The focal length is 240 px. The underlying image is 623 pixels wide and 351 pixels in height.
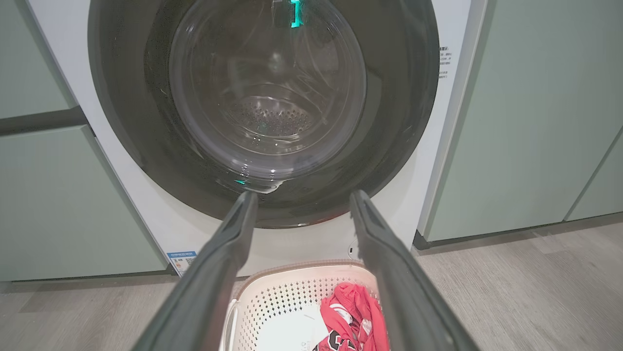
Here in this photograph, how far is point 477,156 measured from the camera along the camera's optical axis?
480mm

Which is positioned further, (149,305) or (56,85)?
(149,305)

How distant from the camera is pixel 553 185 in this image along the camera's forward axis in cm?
55.4

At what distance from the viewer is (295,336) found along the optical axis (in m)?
0.519

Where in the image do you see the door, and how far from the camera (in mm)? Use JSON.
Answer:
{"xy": [267, 98], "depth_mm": 412}

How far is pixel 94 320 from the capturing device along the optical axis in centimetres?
60.4

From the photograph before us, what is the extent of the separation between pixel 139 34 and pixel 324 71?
263mm

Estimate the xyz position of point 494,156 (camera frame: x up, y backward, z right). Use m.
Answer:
(0.025, -0.484, 0.382)

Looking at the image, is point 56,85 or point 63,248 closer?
point 56,85

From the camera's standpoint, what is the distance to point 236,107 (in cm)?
41.7

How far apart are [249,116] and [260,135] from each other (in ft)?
0.134

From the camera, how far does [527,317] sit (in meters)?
0.518

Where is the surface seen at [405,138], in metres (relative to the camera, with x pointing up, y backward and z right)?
(0.048, -0.382, 0.153)

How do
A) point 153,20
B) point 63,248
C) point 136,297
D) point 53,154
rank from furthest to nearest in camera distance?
1. point 136,297
2. point 63,248
3. point 53,154
4. point 153,20

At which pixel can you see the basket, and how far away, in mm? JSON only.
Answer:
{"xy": [292, 297], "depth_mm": 543}

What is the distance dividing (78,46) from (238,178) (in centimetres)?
29.7

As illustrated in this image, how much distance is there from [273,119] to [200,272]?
385 mm

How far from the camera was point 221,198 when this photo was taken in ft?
1.439

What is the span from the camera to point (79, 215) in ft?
1.588
